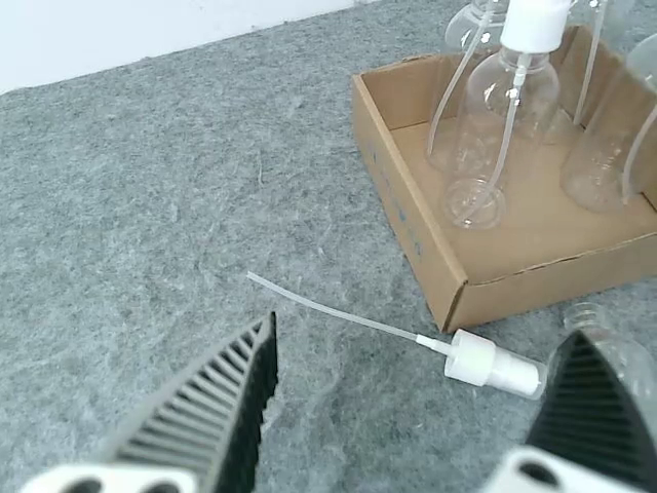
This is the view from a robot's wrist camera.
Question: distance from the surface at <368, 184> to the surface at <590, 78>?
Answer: About 15.7 cm.

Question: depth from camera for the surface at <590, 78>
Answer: About 29.8 cm.

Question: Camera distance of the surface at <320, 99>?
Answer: About 36.1 cm.

